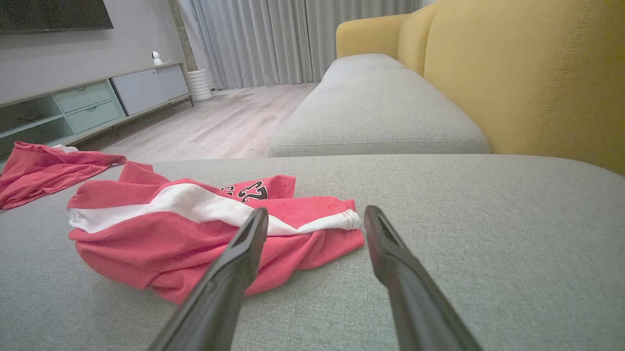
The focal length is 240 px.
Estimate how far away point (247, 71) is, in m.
3.638
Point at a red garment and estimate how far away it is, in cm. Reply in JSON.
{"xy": [157, 224], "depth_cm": 18.5}
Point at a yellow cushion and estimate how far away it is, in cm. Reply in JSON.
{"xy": [526, 55], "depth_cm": 47.0}
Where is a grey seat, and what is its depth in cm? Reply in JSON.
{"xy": [509, 221], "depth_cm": 24.1}
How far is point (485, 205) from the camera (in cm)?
26.5
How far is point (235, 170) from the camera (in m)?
0.411
